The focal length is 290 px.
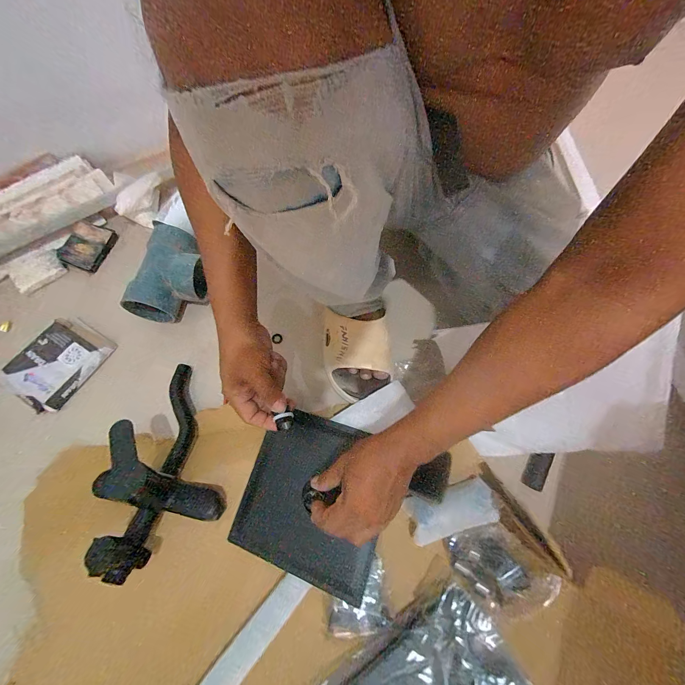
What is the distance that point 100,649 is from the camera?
0.341 meters

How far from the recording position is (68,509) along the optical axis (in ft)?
1.386

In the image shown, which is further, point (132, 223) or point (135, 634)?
point (132, 223)

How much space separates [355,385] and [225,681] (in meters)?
0.378

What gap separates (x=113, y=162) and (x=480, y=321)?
0.811 metres

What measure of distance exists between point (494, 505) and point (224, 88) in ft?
1.592

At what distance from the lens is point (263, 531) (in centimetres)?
40.0

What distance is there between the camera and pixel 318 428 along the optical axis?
1.418 ft

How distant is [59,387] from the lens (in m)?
0.472

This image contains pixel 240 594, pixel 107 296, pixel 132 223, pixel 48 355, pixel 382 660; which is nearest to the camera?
pixel 382 660

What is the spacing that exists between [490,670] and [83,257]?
0.876 metres

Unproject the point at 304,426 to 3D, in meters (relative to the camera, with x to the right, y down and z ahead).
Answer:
(-0.057, 0.125, 0.436)

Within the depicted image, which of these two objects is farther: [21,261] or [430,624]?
[21,261]

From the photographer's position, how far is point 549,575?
0.354 m

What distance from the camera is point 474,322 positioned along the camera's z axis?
16.03 inches

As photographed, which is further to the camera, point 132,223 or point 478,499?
point 132,223

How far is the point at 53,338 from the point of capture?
49.7 centimetres

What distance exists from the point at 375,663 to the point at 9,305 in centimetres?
81.2

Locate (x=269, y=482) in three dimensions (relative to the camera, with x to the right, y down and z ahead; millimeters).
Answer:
(-106, 204, 424)

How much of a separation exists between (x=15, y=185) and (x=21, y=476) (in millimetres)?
551

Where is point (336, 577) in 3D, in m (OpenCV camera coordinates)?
(-0.007, 0.294, 0.364)

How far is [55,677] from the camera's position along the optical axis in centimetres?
32.0

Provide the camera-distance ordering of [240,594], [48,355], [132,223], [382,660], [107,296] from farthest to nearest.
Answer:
[132,223] → [107,296] → [48,355] → [240,594] → [382,660]
